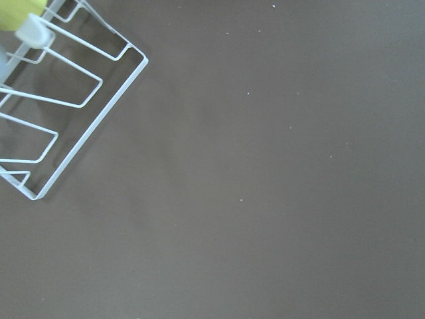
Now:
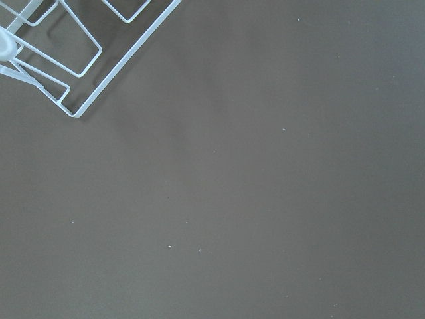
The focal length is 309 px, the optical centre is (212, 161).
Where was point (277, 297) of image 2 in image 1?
out of view
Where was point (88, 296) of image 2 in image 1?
out of view
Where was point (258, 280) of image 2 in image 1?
out of view
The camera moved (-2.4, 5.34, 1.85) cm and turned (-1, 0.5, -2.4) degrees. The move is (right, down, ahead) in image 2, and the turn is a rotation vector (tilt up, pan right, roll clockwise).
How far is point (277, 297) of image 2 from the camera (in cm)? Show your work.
In image 1: out of view, so can't triangulate
Depth by eye ≈ 38.9 cm
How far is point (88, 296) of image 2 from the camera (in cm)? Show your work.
In image 1: out of view, so can't triangulate
Depth by eye ≈ 39.4 cm
